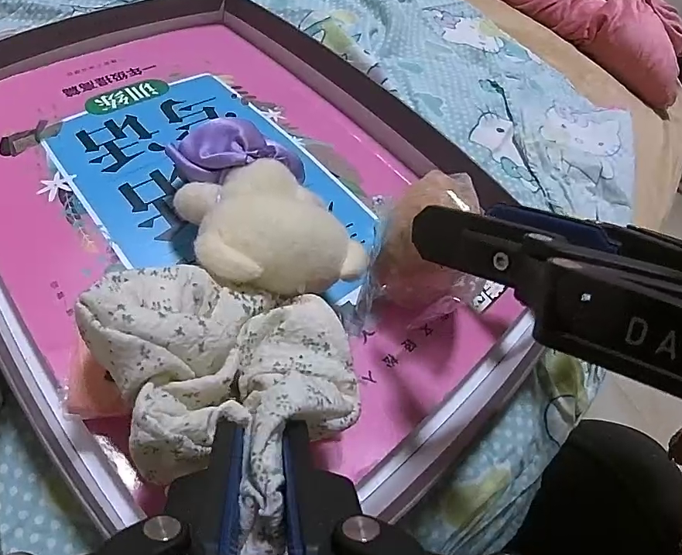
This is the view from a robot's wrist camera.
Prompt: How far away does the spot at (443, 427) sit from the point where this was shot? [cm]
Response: 17.5

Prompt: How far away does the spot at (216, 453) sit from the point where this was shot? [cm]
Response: 9.6

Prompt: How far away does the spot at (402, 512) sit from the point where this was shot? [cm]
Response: 14.1

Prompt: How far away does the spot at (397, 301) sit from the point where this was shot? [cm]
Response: 19.8

